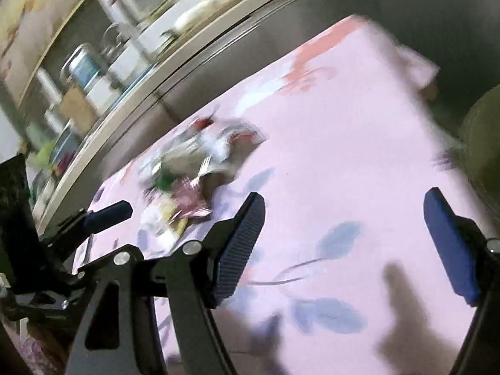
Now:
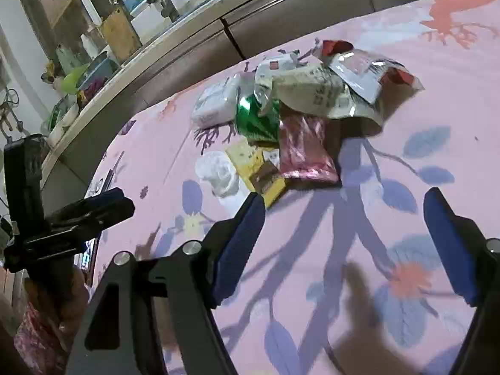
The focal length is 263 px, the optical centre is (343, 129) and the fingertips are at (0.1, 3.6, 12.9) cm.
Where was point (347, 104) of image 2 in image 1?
[207, 164]
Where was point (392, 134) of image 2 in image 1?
[241, 178]
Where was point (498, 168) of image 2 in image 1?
[297, 194]
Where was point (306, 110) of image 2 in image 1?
[186, 172]
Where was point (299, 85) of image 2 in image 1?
[178, 157]
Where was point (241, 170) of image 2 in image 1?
[164, 216]
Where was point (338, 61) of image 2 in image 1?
[205, 133]
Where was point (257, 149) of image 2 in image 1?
[172, 200]
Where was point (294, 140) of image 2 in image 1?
[181, 193]
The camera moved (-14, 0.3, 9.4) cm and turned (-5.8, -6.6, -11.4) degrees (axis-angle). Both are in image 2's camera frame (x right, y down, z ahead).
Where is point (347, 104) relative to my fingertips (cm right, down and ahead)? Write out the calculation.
In image 1: (207, 164)
Lens distortion: too large to triangulate
Depth ~ 22.5 cm
Right of the camera = (x - centre x) * depth / focal length = (347 - 343) * 22.5 / 263 = 0.3 cm
Down from the camera = (y - centre y) * depth / focal length = (104 - 129) * 22.5 / 263 = -2.1 cm
Offset = (right, down, depth) - fingertips = (0.3, -2.1, 22.5) - (0.1, 3.6, 12.9) = (0.2, -5.7, 9.6) cm
Is that point where the fingertips would close? no
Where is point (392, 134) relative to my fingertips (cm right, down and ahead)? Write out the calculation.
In image 1: (241, 178)
Lens distortion: too large to triangulate
Depth ~ 22.7 cm
Right of the camera = (x - centre x) * depth / focal length = (392 - 343) * 22.7 / 263 = 4.2 cm
Down from the camera = (y - centre y) * depth / focal length = (134 - 129) * 22.7 / 263 = 0.4 cm
Offset = (right, down, depth) - fingertips = (4.2, 0.4, 22.7) - (0.1, 3.6, 12.9) = (4.1, -3.2, 9.8) cm
Is that point where the fingertips would close? no
